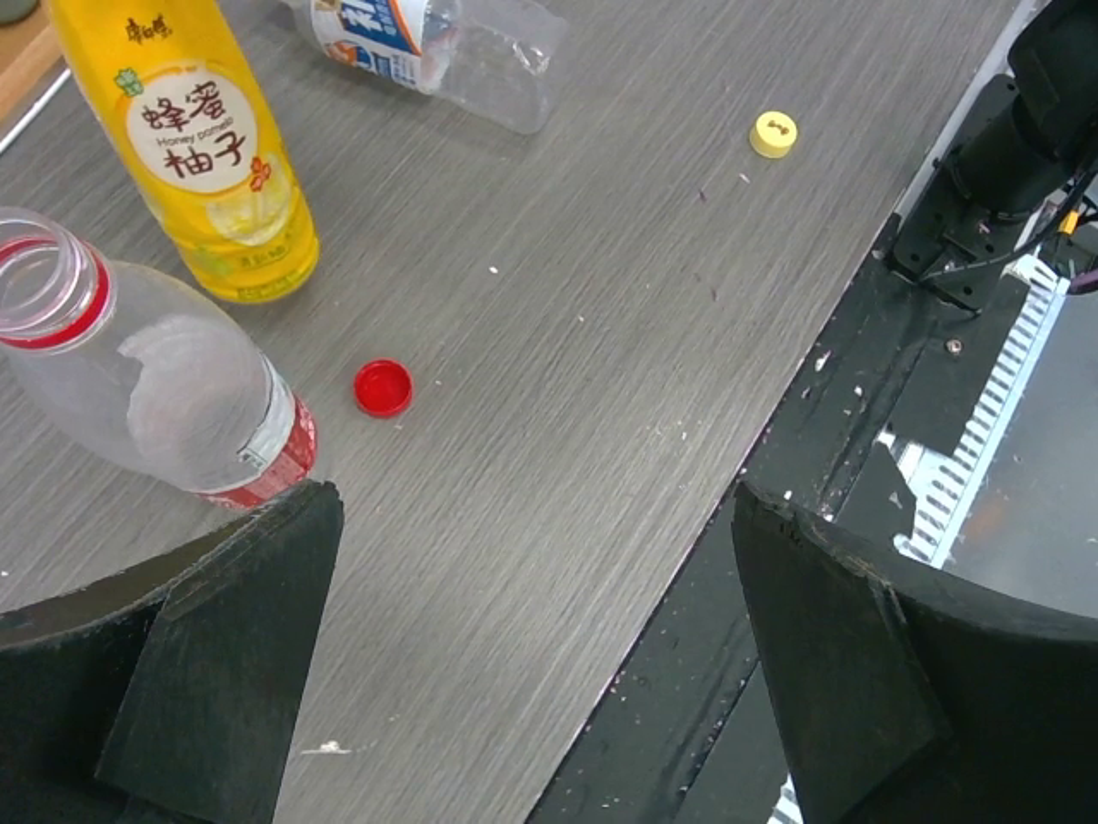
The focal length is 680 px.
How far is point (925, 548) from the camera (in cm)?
39.0
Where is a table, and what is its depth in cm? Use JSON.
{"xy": [652, 309], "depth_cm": 41.7}
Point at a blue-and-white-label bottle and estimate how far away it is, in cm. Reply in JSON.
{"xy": [429, 33], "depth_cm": 39.2}
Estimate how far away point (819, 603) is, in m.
0.104
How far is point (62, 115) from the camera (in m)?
0.413
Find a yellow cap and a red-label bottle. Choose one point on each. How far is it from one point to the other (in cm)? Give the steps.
Yellow cap: at (774, 133), depth ~ 45.5 cm
Red-label bottle: at (162, 387), depth ~ 19.4 cm
Difference in the image plane ~ 32.2 cm
Depth difference = 45.5 - 19.4 = 26.1 cm
Distance = sqrt(difference in the image plane**2 + depth difference**2) = sqrt(32.2**2 + 26.1**2) = 41.4 cm
